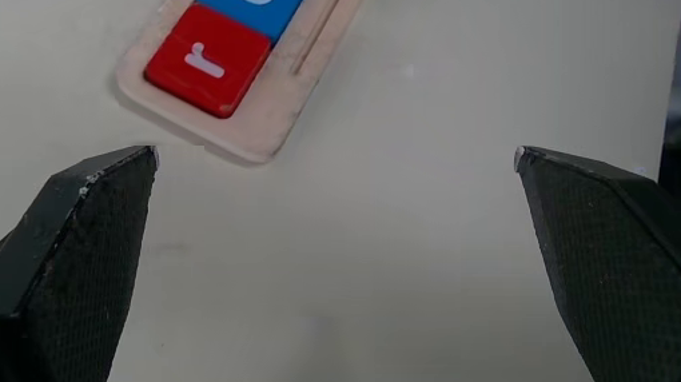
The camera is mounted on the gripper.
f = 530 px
How wide is the red tile at (x=211, y=56) where the fingers would close on it?
A. 0.019 m B. 0.032 m
=> B.
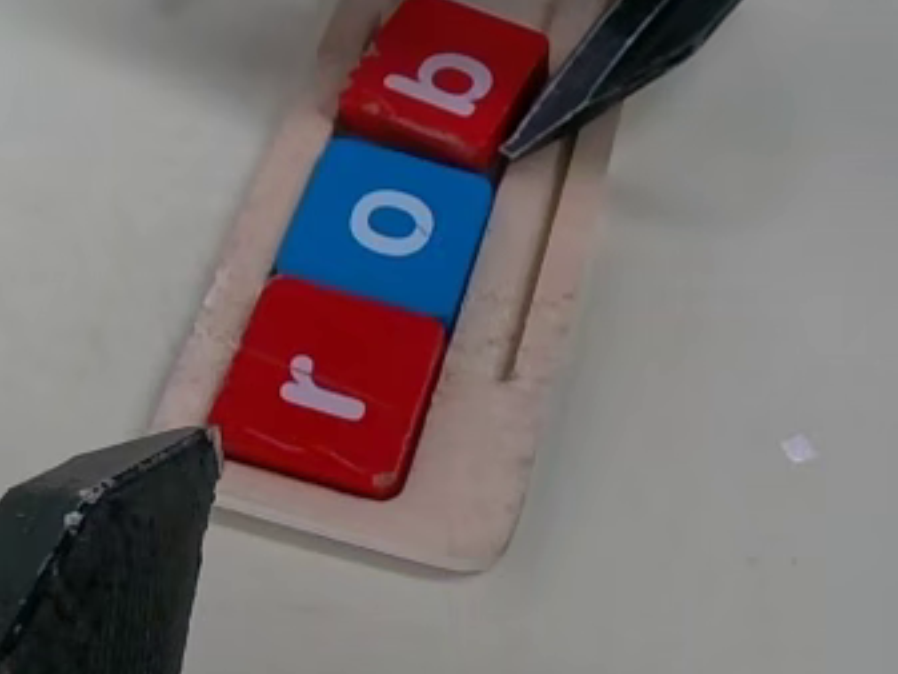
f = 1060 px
How wide is the blue block where the fingers would close on it?
A. 0.032 m B. 0.196 m C. 0.059 m D. 0.107 m
=> A.
